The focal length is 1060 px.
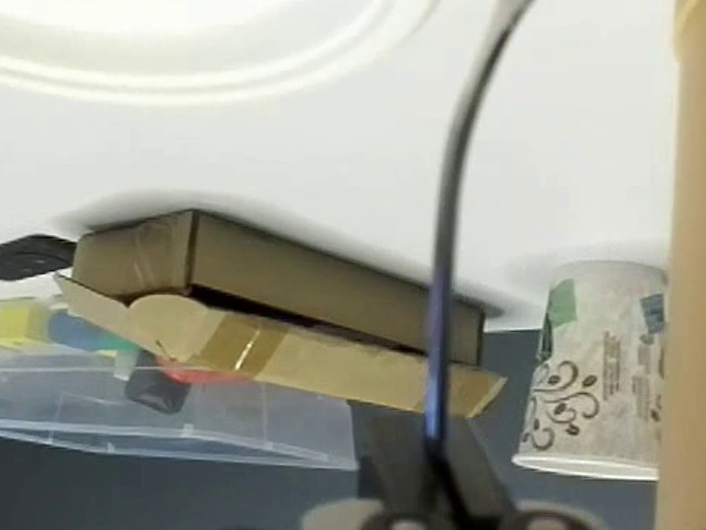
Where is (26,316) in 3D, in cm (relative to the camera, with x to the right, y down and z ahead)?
(-27.6, 4.3, 87.0)

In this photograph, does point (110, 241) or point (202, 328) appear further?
point (110, 241)

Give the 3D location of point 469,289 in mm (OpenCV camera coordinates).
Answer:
(73, 17, 692)

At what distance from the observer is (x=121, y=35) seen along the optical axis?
36.9cm

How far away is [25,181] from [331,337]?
0.207 metres

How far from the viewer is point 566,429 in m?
0.582

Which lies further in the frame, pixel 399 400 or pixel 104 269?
pixel 399 400

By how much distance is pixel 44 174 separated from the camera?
0.540 metres

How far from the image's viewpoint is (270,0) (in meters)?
0.339

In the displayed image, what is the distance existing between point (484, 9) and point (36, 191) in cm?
31.5

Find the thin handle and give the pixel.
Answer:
(465,129)

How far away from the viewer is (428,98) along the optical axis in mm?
408

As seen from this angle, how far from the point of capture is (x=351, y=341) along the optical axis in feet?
2.075

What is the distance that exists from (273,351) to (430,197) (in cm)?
13.7

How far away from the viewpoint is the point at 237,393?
80.2 centimetres

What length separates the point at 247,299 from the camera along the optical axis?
1.941ft

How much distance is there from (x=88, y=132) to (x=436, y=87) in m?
0.168

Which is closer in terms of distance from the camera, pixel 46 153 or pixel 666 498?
pixel 666 498
